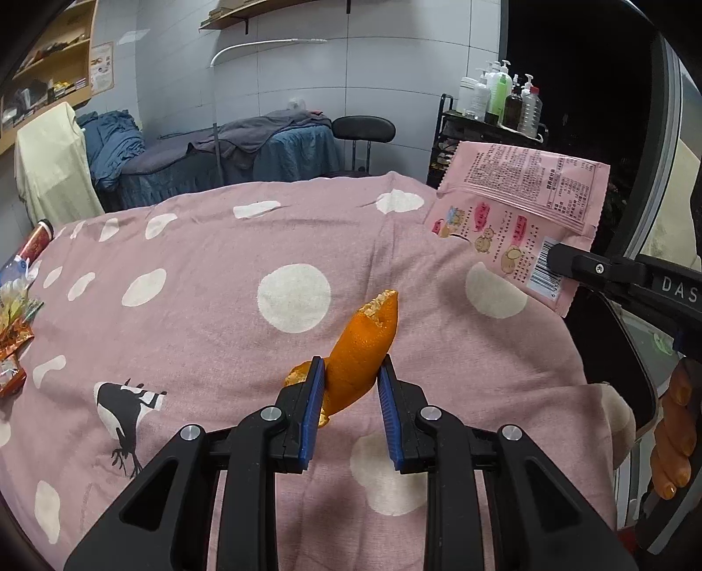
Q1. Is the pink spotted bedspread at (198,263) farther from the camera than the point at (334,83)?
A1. no

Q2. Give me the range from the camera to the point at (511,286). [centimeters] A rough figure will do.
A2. Estimated at 23 cm.

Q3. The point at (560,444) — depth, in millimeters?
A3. It's 116 mm away.

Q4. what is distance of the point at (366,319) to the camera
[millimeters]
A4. Approximately 112 mm.

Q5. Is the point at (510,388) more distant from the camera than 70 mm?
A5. yes

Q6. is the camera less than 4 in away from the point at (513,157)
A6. no

